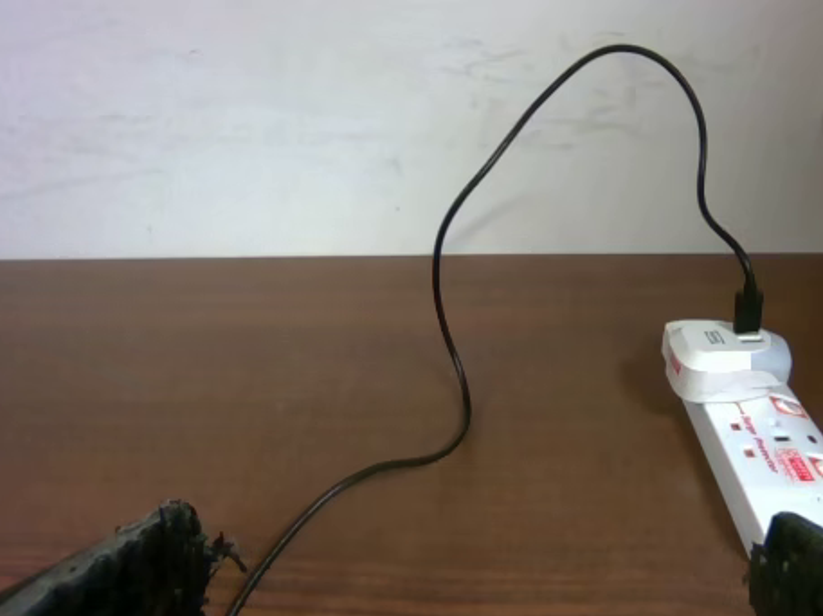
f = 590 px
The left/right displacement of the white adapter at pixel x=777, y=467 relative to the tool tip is 15.1 centimeters right.
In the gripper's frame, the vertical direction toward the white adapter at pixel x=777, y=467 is down.
